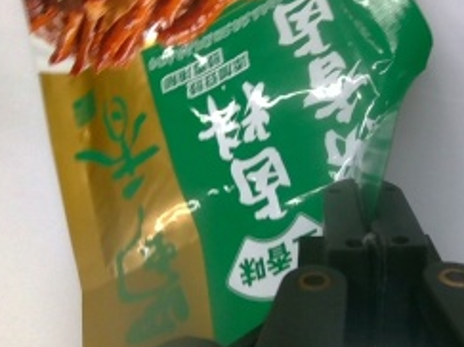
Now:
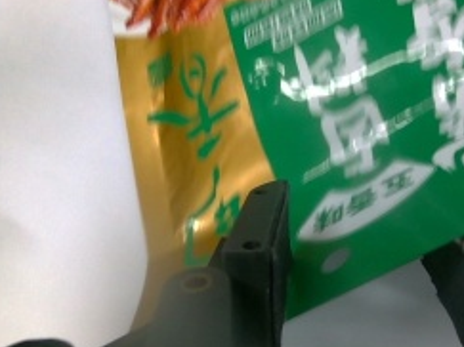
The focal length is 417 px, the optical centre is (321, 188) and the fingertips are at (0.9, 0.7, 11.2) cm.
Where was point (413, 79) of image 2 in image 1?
[309, 130]
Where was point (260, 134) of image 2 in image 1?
[178, 178]
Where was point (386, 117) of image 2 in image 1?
[288, 166]
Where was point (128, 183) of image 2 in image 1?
[58, 217]
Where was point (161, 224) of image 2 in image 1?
[93, 256]
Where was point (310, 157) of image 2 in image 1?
[222, 195]
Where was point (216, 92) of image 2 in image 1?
[138, 135]
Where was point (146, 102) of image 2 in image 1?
[72, 140]
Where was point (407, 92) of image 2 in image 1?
[304, 142]
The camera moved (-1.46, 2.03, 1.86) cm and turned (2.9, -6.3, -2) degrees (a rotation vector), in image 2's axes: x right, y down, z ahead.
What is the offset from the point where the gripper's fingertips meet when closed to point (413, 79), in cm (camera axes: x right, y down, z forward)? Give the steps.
Same point in image 1: (309, 130)
Lens distortion: small
With the camera's turn undone = (309, 130) rotated by (-2.9, 6.3, 2) degrees = (357, 152)
Parallax in y = 152 − 79 = 73 px
Pixels from centre = 152 − 188 = -36 px
Depth = (focal length × move down − pixels from centre × move ahead) ÷ parallax = (417 × 2.03 − (-36) × 1.86) ÷ 73 = (846.51 − (-66.96)) ÷ 73 = 913.47 ÷ 73 = 12.5 cm
Right of the camera = (x − centre x) × depth ÷ focal length = (413 − 321) × 12.5 ÷ 417 = 2.8 cm
Down from the camera = (y − centre y) × depth ÷ focal length = (79 − 188) × 12.5 ÷ 417 = -3.3 cm
Offset = (right, down, depth) − fingertips = (2.8, -3.3, 12.5) − (0.9, 0.7, 11.2) = (1.9, -4.0, 1.3) cm
If I closed now, would that point be between the fingertips? no
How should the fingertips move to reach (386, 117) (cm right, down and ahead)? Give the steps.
Same point in image 1: (288, 166)
Lens distortion: small
With the camera's turn undone = (288, 166) rotated by (-2.9, 6.3, 2) degrees = (334, 187)
Parallax in y = 187 − 117 = 70 px
Pixels from centre = 187 − 188 = -1 px
Depth = (focal length × move down − pixels from centre × move ahead) ÷ parallax = (417 × 2.03 − (-1) × 1.86) ÷ 70 = (846.51 − (-1.86)) ÷ 70 = 848.37 ÷ 70 = 12.1 cm
Right of the camera = (x − centre x) × depth ÷ focal length = (386 − 321) × 12.1 ÷ 417 = 1.9 cm
Down from the camera = (y − centre y) × depth ÷ focal length = (117 − 188) × 12.1 ÷ 417 = -2.1 cm
Offset = (right, down, depth) − fingertips = (1.9, -2.1, 12.1) − (0.9, 0.7, 11.2) = (1.0, -2.8, 0.9) cm
If I closed now, would that point be between the fingertips? no
